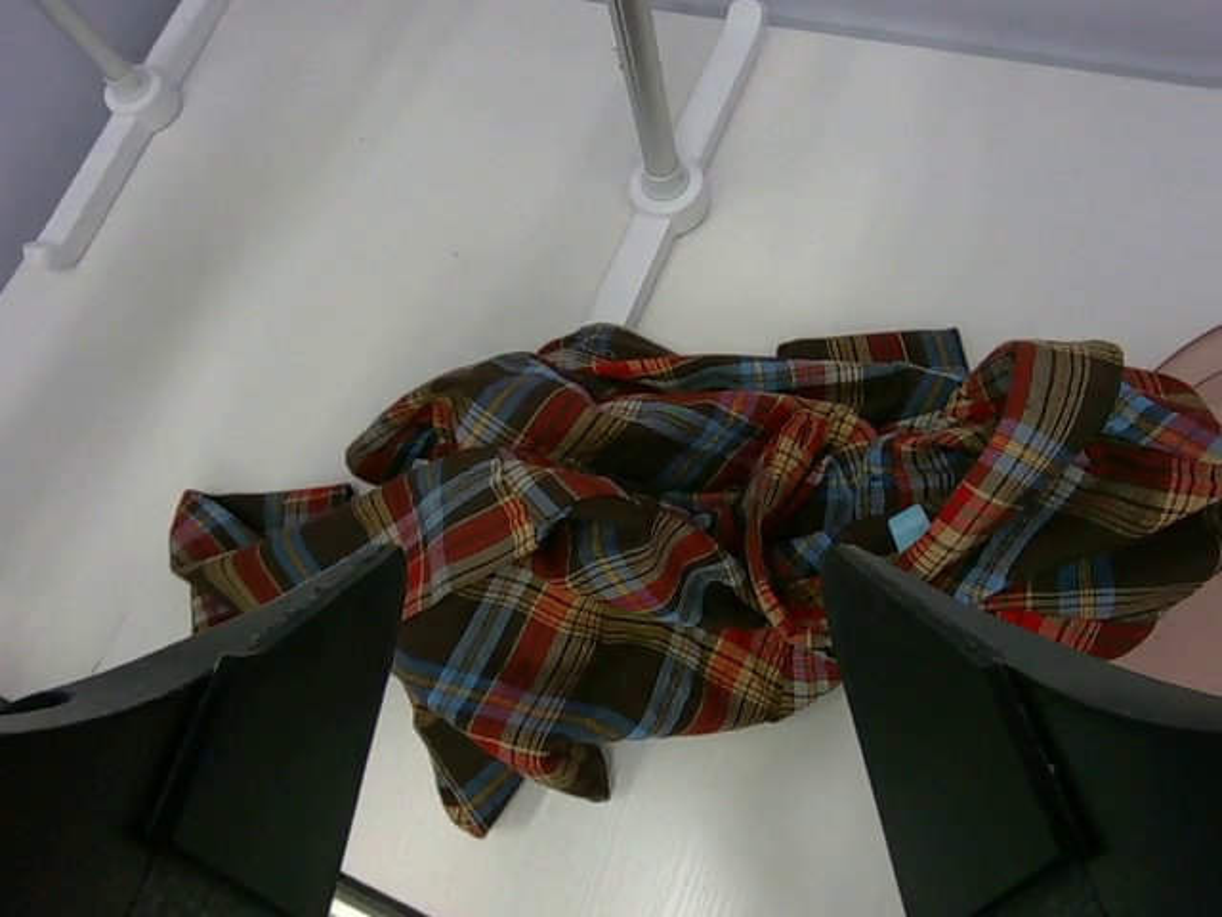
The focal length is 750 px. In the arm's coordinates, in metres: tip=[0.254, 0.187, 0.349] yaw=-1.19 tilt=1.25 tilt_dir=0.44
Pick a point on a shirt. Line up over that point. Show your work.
Shirt: at (613, 511)
Spot straight below the gripper: (707, 686)
Error right in the image ≈ -0.035 m
Error up in the image ≈ 0.074 m
Image right, in the arm's axes = (cos(yaw), sin(yaw)) = (cos(-1.19), sin(-1.19)) = (0.372, -0.928)
Image up, in the arm's axes = (-sin(yaw), cos(yaw)) = (0.928, 0.372)
Move = error right · image right + error up · image up = -0.035 · (0.372, -0.928) + 0.074 · (0.928, 0.372) = (0.056, 0.060) m
Goal = tip + move = (0.254, 0.187) + (0.056, 0.060) = (0.310, 0.247) m
Length of the move = √(0.056² + 0.060²) = 0.082 m
Lined up before the move (within 0.02 m)? 0.082 ≥ 0.02, so no
